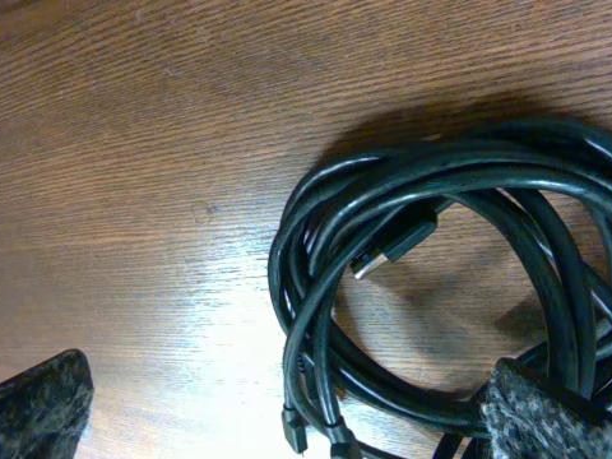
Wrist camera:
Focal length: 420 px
> From where this photo was taken, how far away is the surface at [453, 310]?
about 160 mm
> How far into the scene is the surface at [408, 129], counting from the camera?
about 136 mm
> Which one is closer to the lens, the surface at [459, 117] or the surface at [393, 304], in this image?
the surface at [459, 117]
> camera to the surface at [421, 22] distance pls
about 121 mm
> Measure how far the surface at [45, 109] and the surface at [408, 129] are from each other.
about 167 mm
